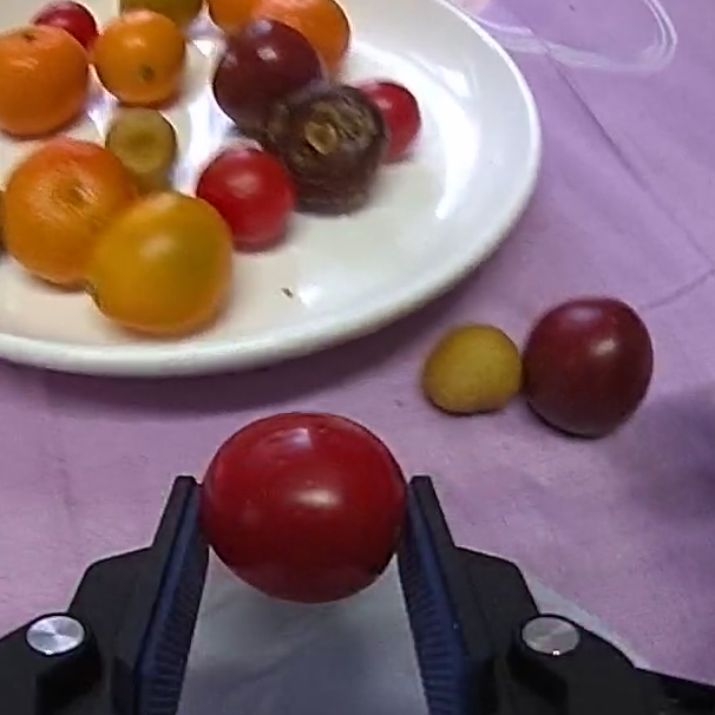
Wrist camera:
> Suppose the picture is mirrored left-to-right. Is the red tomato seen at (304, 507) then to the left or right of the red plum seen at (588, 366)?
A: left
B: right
B
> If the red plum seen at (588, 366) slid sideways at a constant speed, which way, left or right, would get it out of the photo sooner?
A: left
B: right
B
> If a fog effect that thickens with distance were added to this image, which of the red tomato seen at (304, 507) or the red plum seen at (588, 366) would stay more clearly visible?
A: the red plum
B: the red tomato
B
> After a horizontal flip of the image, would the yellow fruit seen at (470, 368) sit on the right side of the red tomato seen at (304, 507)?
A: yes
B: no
B
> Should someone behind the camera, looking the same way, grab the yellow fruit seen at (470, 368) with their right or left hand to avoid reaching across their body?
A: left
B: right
B
